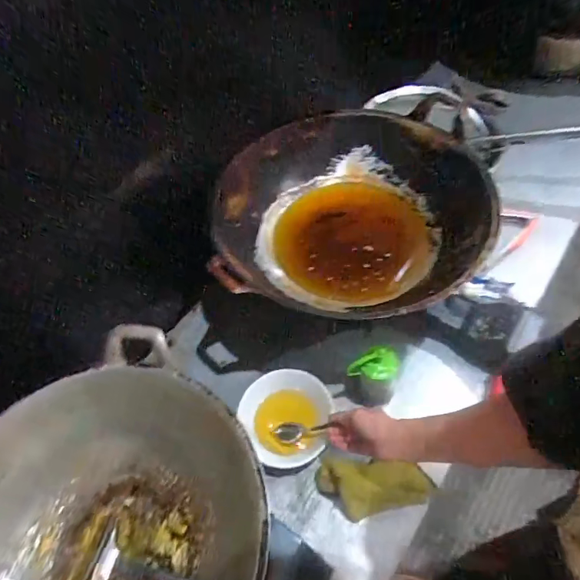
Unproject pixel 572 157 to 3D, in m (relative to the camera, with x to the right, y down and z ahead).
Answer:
(0.631, -0.295, 0.997)

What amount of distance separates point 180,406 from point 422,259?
459mm

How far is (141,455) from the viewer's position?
1.999 feet

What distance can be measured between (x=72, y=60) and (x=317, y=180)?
1.526ft

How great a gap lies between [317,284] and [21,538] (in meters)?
0.530

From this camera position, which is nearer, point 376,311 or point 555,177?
point 376,311

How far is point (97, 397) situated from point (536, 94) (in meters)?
1.204

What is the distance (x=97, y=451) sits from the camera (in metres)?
0.591

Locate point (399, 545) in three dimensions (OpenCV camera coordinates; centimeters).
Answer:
(16.6, 38.8, 67.5)

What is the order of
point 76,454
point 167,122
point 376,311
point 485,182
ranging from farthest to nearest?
point 485,182, point 376,311, point 167,122, point 76,454

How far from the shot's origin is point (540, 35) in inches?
38.29

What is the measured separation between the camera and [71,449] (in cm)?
57.9

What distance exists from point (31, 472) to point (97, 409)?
0.104 metres

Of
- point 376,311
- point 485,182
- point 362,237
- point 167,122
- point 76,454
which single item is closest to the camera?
point 76,454

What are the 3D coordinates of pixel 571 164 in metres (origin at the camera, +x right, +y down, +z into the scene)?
(0.634, -0.283, 1.004)

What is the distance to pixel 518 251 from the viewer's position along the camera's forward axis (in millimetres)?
1007

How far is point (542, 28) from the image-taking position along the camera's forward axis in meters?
0.952

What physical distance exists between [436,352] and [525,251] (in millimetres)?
377

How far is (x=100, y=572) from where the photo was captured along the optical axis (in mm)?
492

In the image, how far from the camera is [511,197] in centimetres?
100.5

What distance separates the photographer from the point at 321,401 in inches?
30.33

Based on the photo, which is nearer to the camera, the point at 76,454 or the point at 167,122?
the point at 76,454

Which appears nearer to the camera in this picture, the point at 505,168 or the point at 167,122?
the point at 167,122
